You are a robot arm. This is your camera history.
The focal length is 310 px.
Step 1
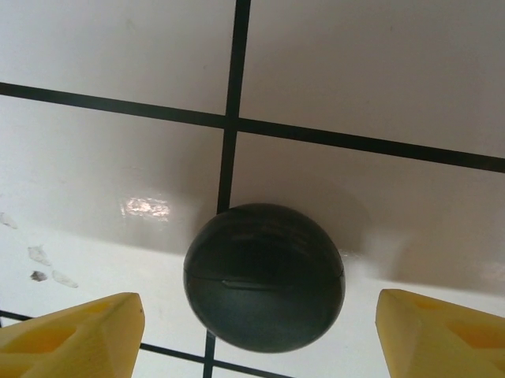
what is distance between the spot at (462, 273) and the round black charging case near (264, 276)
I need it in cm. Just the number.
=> 6.3
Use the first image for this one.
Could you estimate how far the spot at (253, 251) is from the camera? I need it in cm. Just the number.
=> 8.9
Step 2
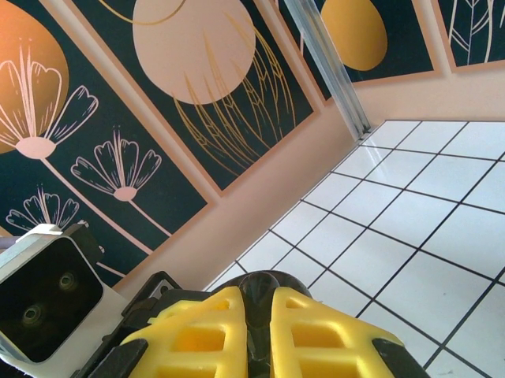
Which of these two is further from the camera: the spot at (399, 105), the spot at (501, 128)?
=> spot at (399, 105)
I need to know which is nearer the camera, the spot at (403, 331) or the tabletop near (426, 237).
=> spot at (403, 331)
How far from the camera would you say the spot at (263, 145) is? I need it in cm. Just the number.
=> 73.9
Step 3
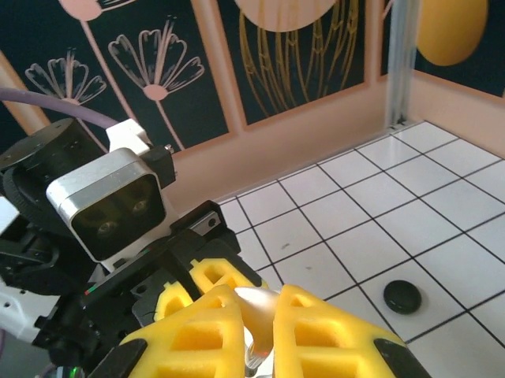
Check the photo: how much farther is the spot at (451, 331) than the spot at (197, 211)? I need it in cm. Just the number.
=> 19.2
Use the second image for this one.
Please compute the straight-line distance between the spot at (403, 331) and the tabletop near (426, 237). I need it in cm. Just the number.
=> 14.9
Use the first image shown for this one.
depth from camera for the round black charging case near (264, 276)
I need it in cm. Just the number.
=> 8.9
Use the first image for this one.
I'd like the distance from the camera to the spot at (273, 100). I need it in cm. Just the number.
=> 8.7
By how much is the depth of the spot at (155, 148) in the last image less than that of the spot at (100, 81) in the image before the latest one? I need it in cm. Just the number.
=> 41.2
